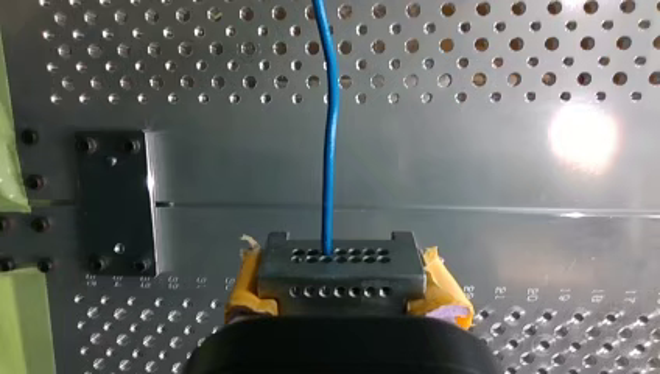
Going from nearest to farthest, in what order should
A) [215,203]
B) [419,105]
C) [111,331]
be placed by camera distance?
[419,105], [215,203], [111,331]

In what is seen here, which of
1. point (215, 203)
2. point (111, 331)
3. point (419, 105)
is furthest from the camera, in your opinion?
point (111, 331)

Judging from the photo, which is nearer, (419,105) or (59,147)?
(419,105)

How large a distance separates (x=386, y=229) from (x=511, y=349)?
0.377 feet

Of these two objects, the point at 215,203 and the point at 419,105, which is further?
the point at 215,203

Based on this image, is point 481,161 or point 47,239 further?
point 47,239

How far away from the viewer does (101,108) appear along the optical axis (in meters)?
0.305

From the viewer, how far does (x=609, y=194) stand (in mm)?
285

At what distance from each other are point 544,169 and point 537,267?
6.3 centimetres

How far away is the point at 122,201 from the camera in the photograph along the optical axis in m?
0.312

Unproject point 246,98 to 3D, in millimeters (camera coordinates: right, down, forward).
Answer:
(-54, -64, 295)

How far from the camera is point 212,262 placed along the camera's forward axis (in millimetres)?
319

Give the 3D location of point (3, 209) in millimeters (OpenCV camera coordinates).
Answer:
(-227, 7, 325)

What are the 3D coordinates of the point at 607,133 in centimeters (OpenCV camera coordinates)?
(16.3, -4.0, 27.9)

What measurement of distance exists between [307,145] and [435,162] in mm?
81

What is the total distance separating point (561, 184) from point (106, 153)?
0.945ft

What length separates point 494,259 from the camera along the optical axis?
11.82 inches

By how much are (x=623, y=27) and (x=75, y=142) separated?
34.3 cm

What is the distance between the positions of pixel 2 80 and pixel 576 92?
36.2cm

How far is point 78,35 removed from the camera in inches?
11.73

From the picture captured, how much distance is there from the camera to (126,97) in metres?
0.302

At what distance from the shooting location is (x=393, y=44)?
281mm

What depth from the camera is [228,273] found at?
32.0cm
